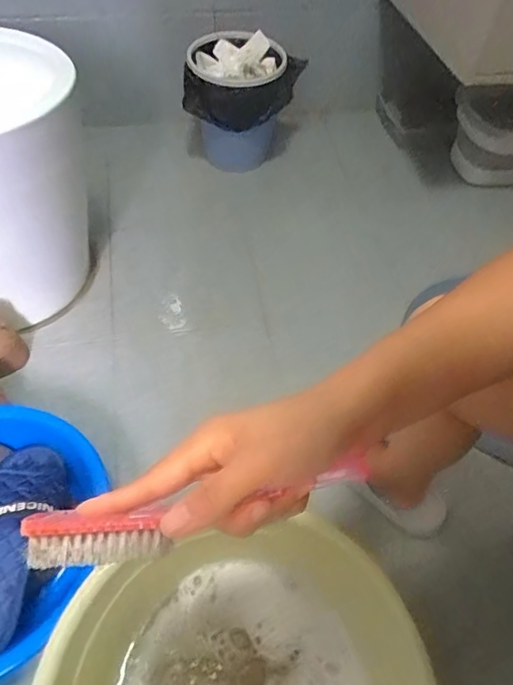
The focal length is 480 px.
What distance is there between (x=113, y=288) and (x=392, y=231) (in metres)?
0.701

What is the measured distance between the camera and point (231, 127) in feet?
3.432

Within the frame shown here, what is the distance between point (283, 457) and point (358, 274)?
1.001 metres

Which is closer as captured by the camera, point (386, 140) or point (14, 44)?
point (14, 44)

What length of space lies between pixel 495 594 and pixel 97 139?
1.134 m

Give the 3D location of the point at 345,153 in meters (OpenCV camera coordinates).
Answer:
(0.225, -0.478, 1.203)

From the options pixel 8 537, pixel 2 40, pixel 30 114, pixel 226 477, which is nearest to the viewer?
pixel 226 477

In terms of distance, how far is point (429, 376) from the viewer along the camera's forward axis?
0.939ft

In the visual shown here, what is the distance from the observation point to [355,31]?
1.084 meters

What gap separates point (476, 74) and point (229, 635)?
98.3 centimetres

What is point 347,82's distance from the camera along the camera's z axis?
3.764 ft

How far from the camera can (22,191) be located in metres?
0.748

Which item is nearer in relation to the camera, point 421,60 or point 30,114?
point 30,114

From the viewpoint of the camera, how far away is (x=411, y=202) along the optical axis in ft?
3.960

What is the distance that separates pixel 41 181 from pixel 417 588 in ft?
2.818

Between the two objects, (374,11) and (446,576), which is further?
(374,11)

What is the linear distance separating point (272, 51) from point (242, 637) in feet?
3.553

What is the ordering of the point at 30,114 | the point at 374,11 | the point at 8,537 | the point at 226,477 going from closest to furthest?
the point at 226,477 < the point at 8,537 < the point at 30,114 < the point at 374,11

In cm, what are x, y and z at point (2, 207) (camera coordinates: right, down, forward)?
(-40.1, -21.3, 75.1)

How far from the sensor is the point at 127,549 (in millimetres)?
247

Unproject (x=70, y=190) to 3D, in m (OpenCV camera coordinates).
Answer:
(-0.335, -0.272, 0.854)

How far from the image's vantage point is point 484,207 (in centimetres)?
116.6

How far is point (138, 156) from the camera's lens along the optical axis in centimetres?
116.7
